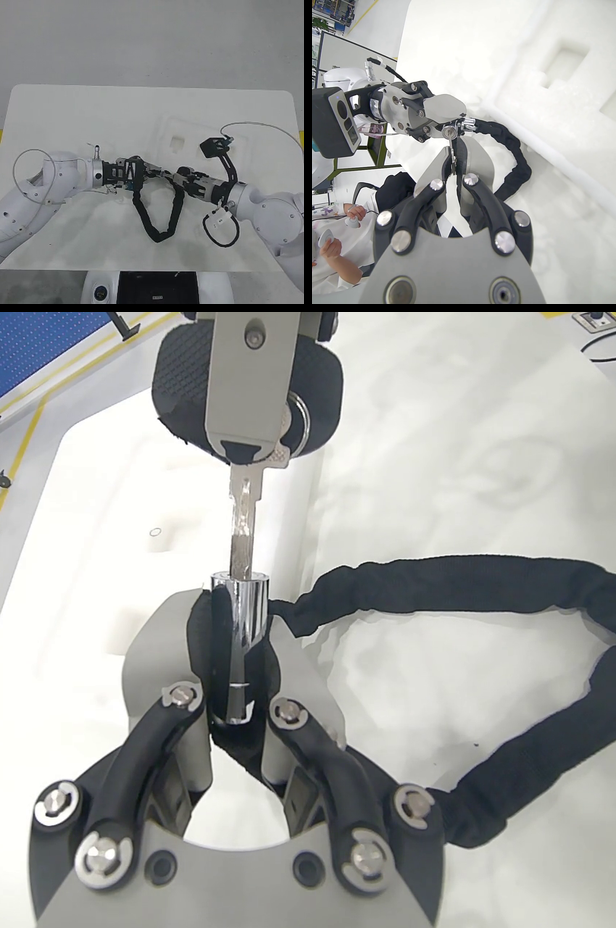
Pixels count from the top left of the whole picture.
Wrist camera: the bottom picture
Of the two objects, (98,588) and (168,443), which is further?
(168,443)

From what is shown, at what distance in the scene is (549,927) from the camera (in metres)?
0.153

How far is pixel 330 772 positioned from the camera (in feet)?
0.248

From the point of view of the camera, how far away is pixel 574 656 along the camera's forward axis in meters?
0.203

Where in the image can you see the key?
(244, 521)

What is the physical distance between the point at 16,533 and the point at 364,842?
2230 millimetres

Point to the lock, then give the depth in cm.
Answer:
[238, 620], 10.8 cm

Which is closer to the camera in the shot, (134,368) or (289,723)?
(289,723)

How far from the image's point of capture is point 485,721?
0.645ft

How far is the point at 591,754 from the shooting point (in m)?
0.174

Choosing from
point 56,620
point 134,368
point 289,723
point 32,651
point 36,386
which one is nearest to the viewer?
point 289,723

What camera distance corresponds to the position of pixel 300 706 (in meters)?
0.090

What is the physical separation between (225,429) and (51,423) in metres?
2.934

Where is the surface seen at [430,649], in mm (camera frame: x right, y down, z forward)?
(71, 17, 220)

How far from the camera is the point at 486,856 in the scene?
0.556 ft

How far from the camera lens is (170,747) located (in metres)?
0.072

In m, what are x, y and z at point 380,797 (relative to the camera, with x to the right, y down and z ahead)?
(0.016, 0.039, 0.079)

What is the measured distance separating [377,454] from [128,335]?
3044 mm

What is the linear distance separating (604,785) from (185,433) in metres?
0.230
